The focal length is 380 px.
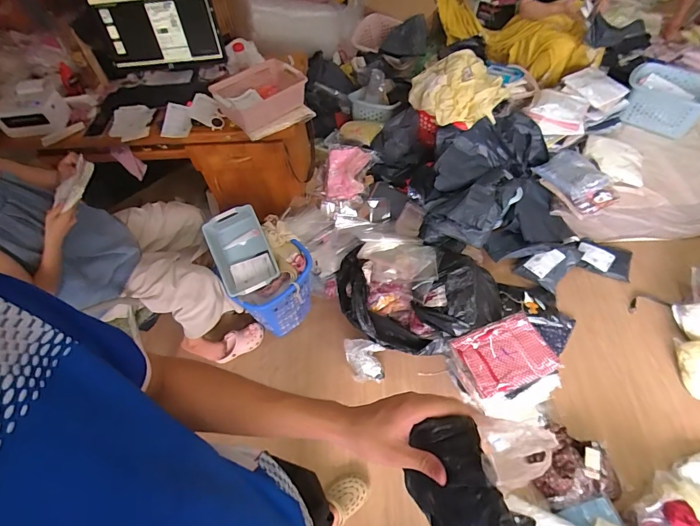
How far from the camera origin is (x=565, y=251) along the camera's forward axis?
169.4cm

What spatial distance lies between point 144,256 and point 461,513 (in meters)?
1.295

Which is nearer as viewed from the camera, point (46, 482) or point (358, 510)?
point (46, 482)

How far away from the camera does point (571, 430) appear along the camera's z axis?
1313 millimetres

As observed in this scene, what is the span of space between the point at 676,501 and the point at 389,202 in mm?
1442

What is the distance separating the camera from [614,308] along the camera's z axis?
1.614 m

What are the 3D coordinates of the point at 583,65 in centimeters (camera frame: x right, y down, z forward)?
(129.1, -108.9, 212.9)

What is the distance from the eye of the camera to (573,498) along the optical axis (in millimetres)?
1177

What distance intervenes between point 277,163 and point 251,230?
12.24 inches

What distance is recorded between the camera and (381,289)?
1.519 m

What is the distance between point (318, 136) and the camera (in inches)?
87.13

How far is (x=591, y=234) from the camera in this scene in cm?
185.4

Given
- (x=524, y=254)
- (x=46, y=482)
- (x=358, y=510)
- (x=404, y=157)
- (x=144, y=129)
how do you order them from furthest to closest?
1. (x=404, y=157)
2. (x=524, y=254)
3. (x=144, y=129)
4. (x=358, y=510)
5. (x=46, y=482)

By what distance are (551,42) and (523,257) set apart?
1271 mm

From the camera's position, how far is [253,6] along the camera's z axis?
73.21 inches

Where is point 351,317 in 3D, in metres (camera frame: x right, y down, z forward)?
(0.004, 0.210, 1.458)

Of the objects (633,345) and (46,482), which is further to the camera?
(633,345)

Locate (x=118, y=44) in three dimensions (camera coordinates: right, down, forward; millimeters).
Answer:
(-891, -838, 1478)

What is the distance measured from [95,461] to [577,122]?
7.397 ft

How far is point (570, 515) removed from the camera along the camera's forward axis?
1.188 m

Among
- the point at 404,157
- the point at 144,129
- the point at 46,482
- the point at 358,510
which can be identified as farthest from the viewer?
the point at 404,157

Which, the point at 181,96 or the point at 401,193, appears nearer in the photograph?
the point at 181,96

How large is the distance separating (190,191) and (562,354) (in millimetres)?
1769
